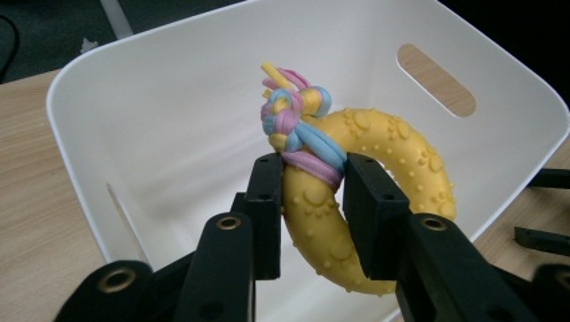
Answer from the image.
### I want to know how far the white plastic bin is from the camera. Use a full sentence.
Relative to the camera, the white plastic bin sits at a depth of 212 mm.

